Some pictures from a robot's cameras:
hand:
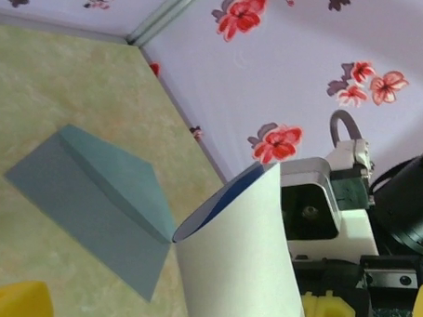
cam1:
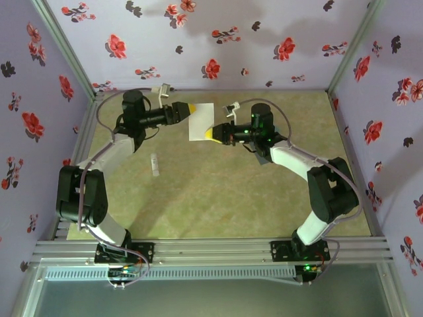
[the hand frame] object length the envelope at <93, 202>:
22 centimetres
